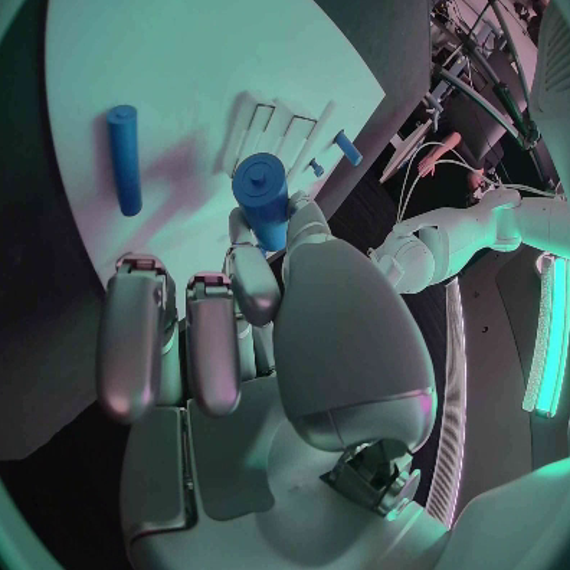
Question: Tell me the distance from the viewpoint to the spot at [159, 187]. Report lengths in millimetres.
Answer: 109 millimetres

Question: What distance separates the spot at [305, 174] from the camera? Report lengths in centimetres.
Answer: 25.9 centimetres

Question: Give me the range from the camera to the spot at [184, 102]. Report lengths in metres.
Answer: 0.079 metres

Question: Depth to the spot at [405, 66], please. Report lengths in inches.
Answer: 7.8 inches

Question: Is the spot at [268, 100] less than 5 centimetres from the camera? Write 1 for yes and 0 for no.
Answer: 0

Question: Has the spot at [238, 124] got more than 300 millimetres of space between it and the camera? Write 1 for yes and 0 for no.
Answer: 0

